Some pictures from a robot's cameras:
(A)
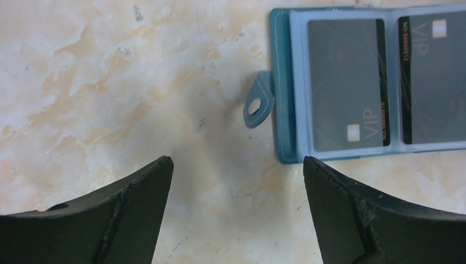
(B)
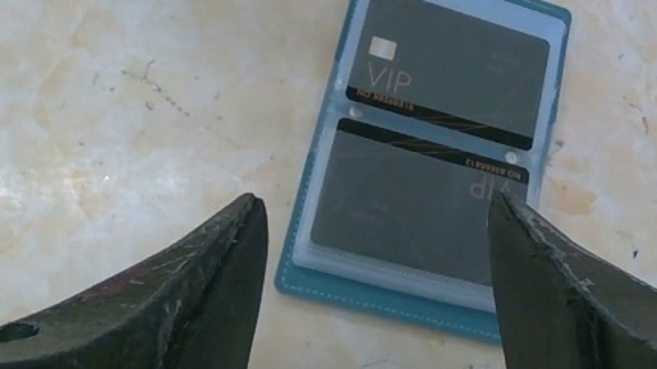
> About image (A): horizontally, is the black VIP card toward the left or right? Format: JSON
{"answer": "right"}
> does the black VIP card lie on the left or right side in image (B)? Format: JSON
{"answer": "right"}
